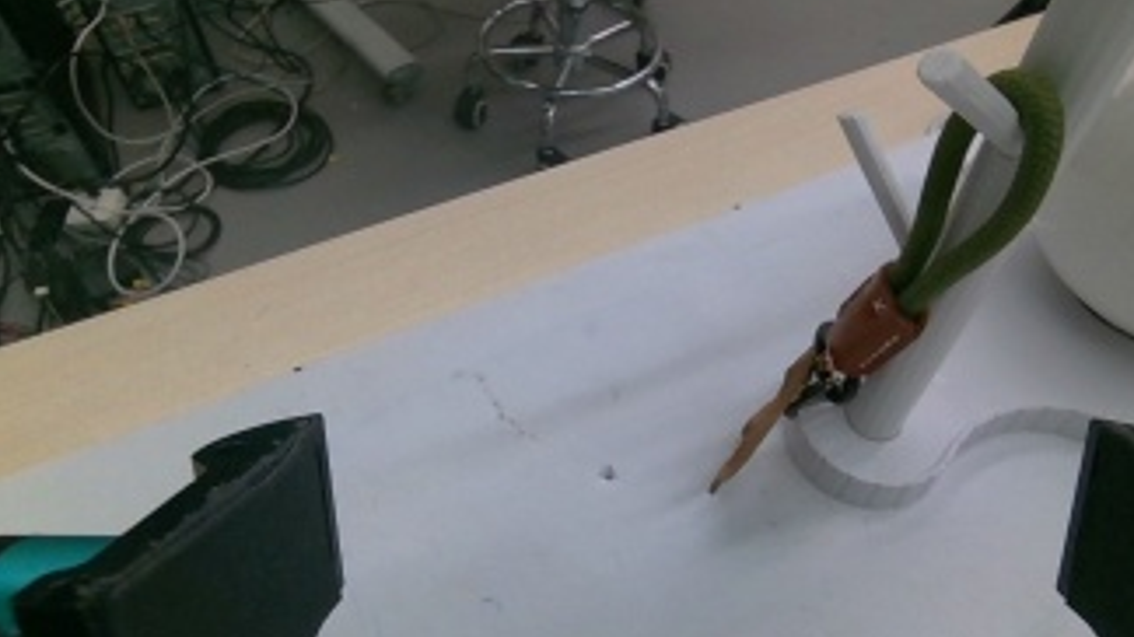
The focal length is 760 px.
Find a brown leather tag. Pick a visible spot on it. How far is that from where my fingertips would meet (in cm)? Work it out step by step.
Where the fingertips would meet: pixel (688, 456), depth ≈ 11.4 cm
Brown leather tag: pixel (873, 330), depth ≈ 21.5 cm
Ahead = object depth - fingertip depth = 21.5 - 11.4 = 10.1 cm
Right of the fingertips ≈ 6.1 cm
Down from the fingertips ≈ -2.9 cm
Distance = √(ahead² + right² + down²) = √(10.1² + 6.1² + (-2.9)²) = 12.2 cm
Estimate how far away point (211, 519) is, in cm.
6.6
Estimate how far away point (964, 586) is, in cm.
25.1
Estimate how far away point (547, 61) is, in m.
1.431
